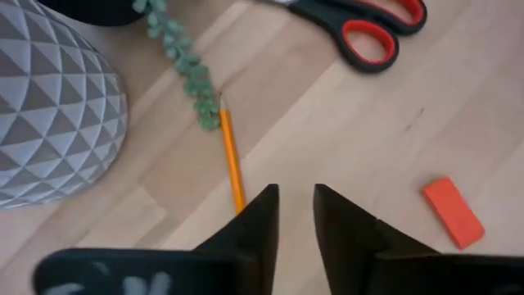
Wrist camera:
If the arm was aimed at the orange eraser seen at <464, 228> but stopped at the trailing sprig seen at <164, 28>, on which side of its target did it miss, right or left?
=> Left.
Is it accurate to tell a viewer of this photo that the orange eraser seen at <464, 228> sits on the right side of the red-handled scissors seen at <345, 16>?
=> Yes.
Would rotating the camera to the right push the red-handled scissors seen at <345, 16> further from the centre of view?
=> No.
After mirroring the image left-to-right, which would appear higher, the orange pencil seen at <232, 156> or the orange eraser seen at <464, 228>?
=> The orange pencil.
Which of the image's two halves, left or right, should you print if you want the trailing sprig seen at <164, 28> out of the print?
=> Right.
